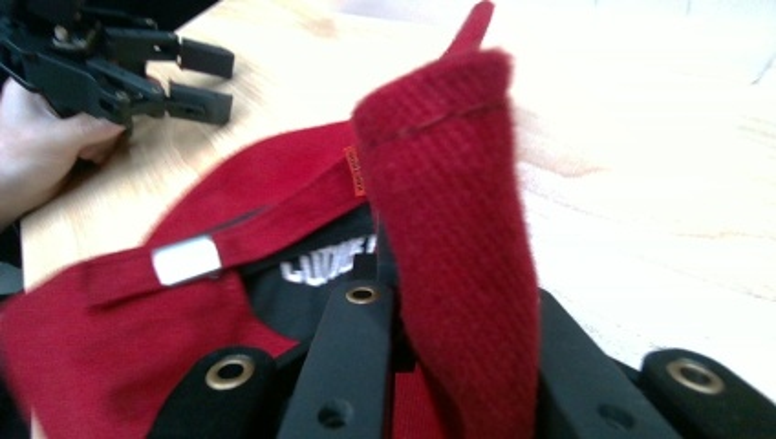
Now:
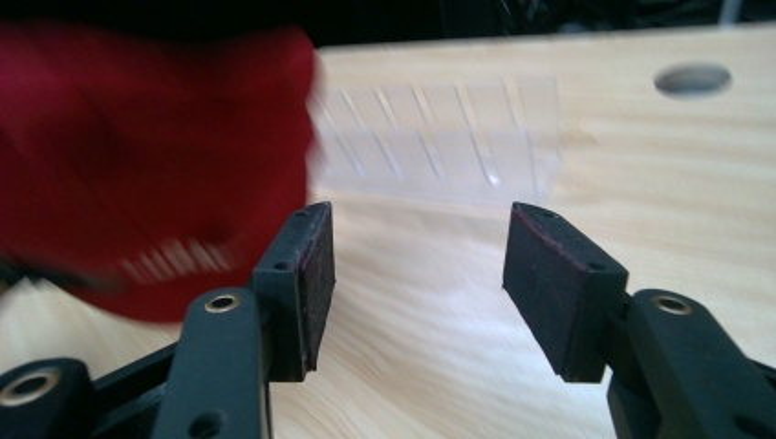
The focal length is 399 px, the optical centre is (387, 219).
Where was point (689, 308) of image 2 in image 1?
on the gripper
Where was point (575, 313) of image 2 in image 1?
on the gripper
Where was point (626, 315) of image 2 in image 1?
on the gripper
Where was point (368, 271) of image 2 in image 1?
hidden
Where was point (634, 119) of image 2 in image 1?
out of view
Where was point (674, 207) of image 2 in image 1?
out of view
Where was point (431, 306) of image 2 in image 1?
[554, 200]
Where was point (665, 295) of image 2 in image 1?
on the gripper
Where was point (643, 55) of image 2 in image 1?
out of view
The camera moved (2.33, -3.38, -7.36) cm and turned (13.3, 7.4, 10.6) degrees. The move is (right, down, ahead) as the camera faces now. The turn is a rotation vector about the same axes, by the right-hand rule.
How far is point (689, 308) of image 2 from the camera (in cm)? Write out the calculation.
In image 1: it moves with the camera, so can't triangulate
Depth by eye ≈ 6.6 cm
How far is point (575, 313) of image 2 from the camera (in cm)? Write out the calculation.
In image 1: it moves with the camera, so can't triangulate
Depth by eye ≈ 7.5 cm
